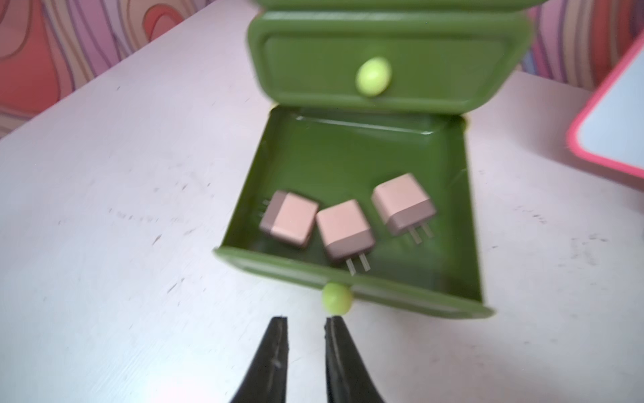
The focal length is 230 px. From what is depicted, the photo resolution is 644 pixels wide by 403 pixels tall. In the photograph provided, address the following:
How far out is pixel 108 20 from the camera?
408 millimetres

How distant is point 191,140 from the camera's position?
30.1 centimetres

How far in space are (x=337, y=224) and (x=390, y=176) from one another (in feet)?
0.28

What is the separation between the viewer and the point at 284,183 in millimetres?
254

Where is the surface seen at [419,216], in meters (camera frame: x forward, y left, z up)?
(0.209, -0.098, -0.013)

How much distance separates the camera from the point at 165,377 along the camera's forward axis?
0.603 feet

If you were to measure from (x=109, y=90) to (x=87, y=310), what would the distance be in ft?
1.06

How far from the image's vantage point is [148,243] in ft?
0.78

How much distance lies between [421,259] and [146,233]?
0.28m

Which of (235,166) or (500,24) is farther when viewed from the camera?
(235,166)

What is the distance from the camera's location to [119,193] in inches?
10.56

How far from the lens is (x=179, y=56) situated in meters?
0.39

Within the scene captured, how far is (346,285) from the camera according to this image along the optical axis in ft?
0.55

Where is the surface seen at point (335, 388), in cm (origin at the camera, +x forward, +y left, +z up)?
(6.8, -0.7, -5.3)

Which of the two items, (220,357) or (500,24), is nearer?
(500,24)

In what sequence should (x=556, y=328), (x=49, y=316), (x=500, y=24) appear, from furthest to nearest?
(x=49, y=316), (x=556, y=328), (x=500, y=24)

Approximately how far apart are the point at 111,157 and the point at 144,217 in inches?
4.34
